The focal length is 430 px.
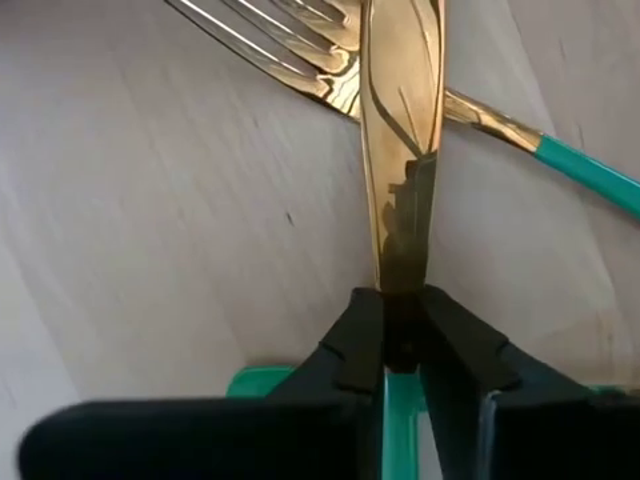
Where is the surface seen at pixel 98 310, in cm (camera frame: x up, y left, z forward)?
(-1.6, 4.9, 10.2)

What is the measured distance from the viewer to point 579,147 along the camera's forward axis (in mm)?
84

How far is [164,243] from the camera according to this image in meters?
0.098

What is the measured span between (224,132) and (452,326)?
0.198 feet

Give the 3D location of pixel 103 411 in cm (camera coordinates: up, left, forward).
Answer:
(-1.4, 1.7, 3.7)

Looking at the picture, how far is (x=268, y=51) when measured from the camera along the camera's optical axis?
0.295ft

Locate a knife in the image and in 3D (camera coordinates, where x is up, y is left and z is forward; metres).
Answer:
(399,147), at (0.018, -0.016, 0.084)

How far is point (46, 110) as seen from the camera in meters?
0.097

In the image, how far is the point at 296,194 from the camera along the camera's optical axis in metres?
0.093

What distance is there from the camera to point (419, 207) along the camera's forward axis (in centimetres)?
8.6

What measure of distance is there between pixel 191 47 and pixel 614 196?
92mm

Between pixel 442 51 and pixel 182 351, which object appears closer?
pixel 442 51

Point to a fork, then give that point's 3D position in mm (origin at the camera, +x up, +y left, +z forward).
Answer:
[338, 91], at (30, -4, 88)

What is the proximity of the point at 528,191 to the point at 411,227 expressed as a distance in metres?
0.026

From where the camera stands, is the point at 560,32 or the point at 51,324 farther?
the point at 51,324

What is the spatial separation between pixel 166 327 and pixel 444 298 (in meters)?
0.062

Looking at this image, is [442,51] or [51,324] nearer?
[442,51]

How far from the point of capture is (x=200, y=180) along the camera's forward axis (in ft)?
0.312

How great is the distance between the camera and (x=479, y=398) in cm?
6.1
